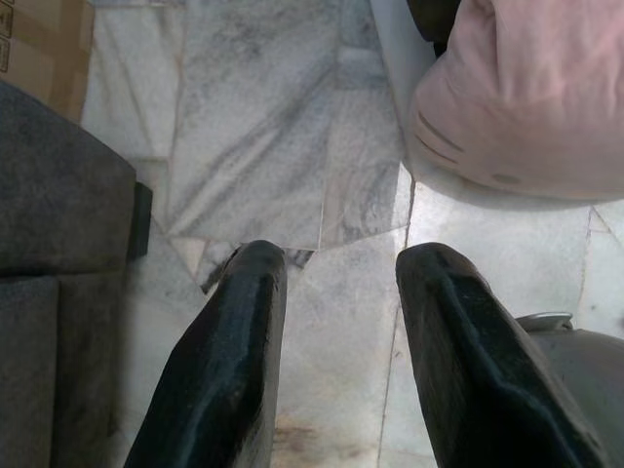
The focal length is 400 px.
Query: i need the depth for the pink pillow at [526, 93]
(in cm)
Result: About 32.0 centimetres.
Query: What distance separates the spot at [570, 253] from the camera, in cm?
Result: About 57.8 centimetres.
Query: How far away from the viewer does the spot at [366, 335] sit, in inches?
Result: About 25.0 inches.
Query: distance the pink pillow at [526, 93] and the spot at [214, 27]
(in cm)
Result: About 56.8 centimetres.
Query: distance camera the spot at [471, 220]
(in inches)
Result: About 24.0 inches.
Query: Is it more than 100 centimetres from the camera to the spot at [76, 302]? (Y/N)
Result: N.
